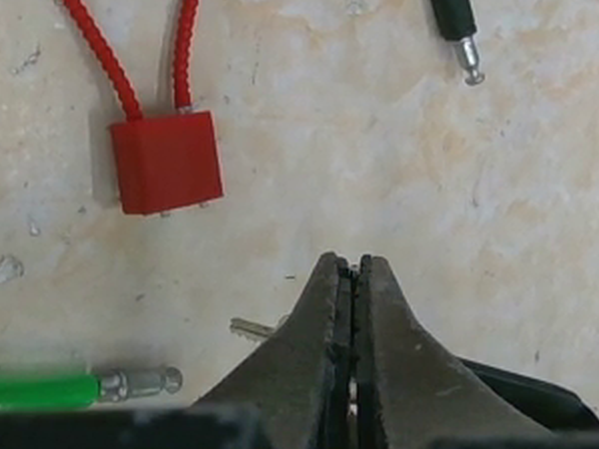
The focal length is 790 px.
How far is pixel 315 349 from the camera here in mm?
100

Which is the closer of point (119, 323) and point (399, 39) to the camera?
point (119, 323)

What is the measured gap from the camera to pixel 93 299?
27.2cm

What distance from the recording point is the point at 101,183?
26.6cm

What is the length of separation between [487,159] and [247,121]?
154 mm

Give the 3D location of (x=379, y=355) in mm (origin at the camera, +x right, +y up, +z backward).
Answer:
(10, -16, -97)

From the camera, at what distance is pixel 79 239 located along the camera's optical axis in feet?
0.87

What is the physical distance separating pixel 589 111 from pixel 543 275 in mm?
102

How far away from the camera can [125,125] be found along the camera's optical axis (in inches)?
9.95

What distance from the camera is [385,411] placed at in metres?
0.08

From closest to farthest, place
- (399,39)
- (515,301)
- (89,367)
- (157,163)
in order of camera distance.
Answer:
(157,163) < (89,367) < (399,39) < (515,301)

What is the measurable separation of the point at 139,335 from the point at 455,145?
0.596ft

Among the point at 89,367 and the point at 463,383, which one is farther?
the point at 89,367

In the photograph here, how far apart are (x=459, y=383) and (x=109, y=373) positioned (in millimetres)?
206

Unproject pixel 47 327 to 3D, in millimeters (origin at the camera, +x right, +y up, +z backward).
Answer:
(-82, -33, -263)

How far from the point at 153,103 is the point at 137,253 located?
2.08 inches

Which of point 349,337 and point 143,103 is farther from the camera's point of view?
point 143,103

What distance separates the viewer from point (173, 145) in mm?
259

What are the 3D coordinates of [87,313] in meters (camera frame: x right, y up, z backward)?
(-0.071, -0.030, -0.271)

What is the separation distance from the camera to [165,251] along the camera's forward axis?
0.941ft

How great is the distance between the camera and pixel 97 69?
0.26 metres

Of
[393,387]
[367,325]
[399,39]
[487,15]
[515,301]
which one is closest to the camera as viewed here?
[393,387]

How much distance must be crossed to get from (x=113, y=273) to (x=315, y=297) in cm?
16.6
